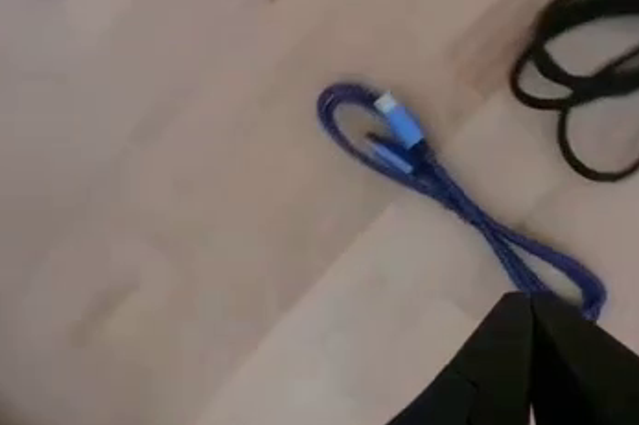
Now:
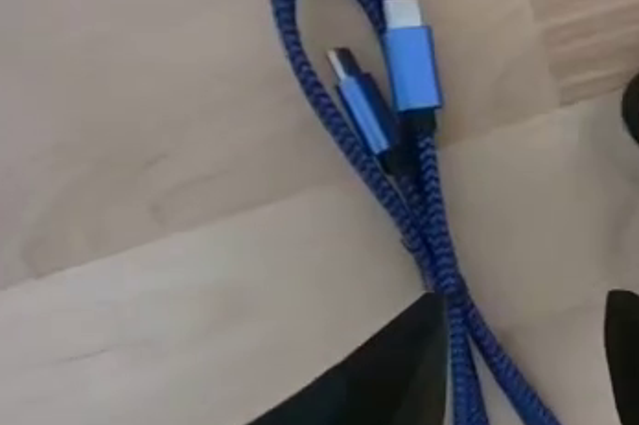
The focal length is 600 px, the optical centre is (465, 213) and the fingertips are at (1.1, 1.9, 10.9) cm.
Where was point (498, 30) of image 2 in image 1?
[434, 84]
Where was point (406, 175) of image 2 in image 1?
[426, 175]
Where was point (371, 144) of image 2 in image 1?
[404, 170]
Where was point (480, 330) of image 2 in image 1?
[501, 230]
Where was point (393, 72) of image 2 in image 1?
[396, 133]
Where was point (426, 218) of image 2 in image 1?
[447, 190]
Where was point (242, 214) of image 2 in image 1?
[364, 232]
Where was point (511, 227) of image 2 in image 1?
[492, 172]
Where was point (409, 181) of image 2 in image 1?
[429, 176]
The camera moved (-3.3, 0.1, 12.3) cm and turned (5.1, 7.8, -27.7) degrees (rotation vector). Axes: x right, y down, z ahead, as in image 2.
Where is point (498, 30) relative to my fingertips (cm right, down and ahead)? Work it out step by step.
Match in image 1: (434, 84)
Lens distortion: small
Corrected for the turn = (434, 84) rotated by (-5.1, -7.8, 27.7) degrees = (406, 117)
Parallax in x = 406 - 498 = -92 px
Pixels from centre = 406 - 465 = -59 px
Depth = (focal length * move right - pixels from centre * move ahead) / parallax = (600 * (-3.3) - (-59) * 12.3) / (-92) = (-1980 - (-725.7)) / (-92) = -1254.3 / (-92) = 13.6 cm
Right of the camera = (x - centre x) * depth / focal length = (498 - 465) * 13.6 / 600 = 0.7 cm
Down from the camera = (y - centre y) * depth / focal length = (30 - 213) * 13.6 / 600 = -4.1 cm
Offset = (right, down, depth) - fingertips = (0.7, -4.1, 13.6) - (1.1, 1.9, 10.9) = (-0.4, -6.0, 2.7) cm
Between the fingers? no
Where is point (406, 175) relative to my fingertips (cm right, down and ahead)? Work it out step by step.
Match in image 1: (426, 175)
Lens distortion: small
Corrected for the turn = (426, 175) rotated by (-5.1, -7.8, 27.7) degrees = (356, 193)
Parallax in x = 356 - 406 = -50 px
Pixels from centre = 356 - 465 = -109 px
Depth = (focal length * move right - pixels from centre * move ahead) / parallax = (600 * (-3.3) - (-109) * 12.3) / (-50) = (-1980 - (-1340.7)) / (-50) = -639.3 / (-50) = 12.8 cm
Right of the camera = (x - centre x) * depth / focal length = (406 - 465) * 12.8 / 600 = -1.3 cm
Down from the camera = (y - centre y) * depth / focal length = (175 - 213) * 12.8 / 600 = -0.8 cm
Offset = (right, down, depth) - fingertips = (-1.3, -0.8, 12.8) - (1.1, 1.9, 10.9) = (-2.4, -2.7, 1.9) cm
Between the fingers? no
